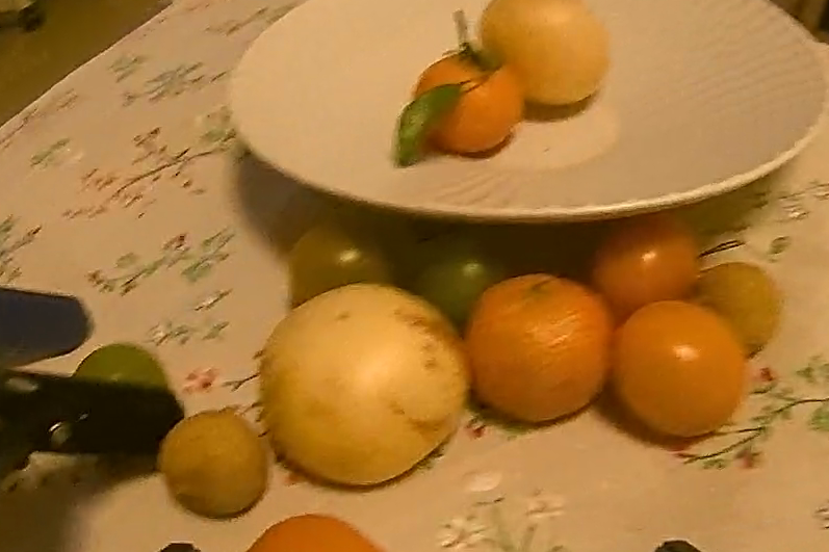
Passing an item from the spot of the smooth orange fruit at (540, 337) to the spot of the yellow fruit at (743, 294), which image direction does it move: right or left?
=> right
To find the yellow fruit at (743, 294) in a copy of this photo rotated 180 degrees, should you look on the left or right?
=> left
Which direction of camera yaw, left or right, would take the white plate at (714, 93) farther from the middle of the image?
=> left
